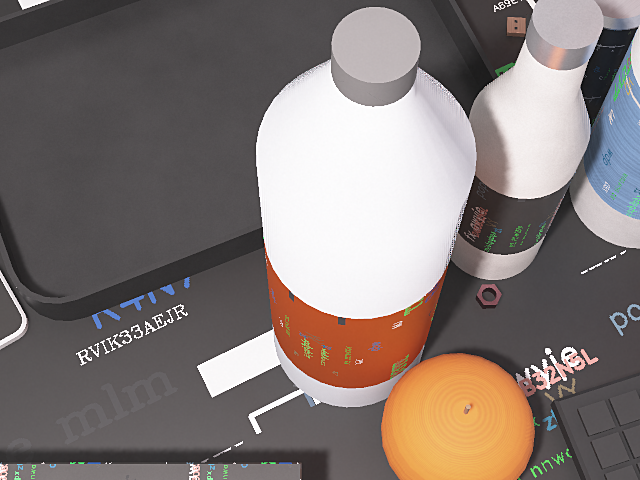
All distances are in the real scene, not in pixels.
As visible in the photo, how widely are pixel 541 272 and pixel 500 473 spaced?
151mm

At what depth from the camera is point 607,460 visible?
633mm

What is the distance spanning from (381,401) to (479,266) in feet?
0.318

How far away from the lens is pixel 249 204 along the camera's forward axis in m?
0.706

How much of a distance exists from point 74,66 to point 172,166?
97 mm

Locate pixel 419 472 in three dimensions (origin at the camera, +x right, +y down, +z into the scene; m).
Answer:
(0.051, 0.118, 0.590)

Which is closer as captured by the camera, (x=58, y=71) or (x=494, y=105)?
(x=494, y=105)

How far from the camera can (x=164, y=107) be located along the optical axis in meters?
0.732

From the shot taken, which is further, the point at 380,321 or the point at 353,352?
the point at 353,352

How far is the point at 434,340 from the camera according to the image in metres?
0.676

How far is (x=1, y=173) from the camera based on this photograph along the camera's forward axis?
0.713m

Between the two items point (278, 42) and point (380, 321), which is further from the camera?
point (278, 42)

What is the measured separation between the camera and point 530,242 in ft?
2.119

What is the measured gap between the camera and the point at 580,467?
0.637 m

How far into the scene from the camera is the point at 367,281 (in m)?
0.475

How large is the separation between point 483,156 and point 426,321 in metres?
0.086

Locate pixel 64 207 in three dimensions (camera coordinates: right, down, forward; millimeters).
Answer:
(-155, -20, 704)
